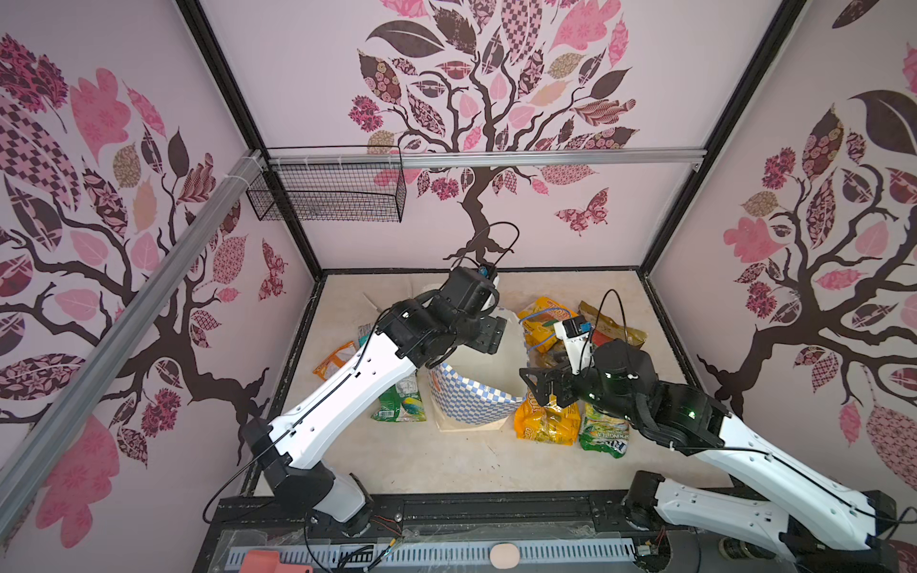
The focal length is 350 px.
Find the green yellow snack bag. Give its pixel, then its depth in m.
(596, 431), 0.853 m
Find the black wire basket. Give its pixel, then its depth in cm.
(313, 193), 124.2 cm
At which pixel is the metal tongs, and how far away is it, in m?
(371, 303), 1.123 m
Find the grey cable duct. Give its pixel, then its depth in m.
(235, 557), 0.721 m
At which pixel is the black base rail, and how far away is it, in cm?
(248, 521), 77.2 cm
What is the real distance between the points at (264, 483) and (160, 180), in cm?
68.0
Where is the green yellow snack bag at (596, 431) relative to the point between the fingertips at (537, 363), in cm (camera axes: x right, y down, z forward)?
18.3, 20.0, 18.3
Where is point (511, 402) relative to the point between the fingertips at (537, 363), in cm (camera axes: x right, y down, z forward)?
-4.7, 8.1, 1.9
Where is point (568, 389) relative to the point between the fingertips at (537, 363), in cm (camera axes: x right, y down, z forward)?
3.3, 2.7, -9.3
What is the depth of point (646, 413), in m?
0.473
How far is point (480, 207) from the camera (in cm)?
110.1
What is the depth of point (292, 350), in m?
1.103
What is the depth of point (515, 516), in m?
0.773
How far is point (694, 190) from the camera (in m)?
0.997
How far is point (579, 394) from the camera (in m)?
0.567
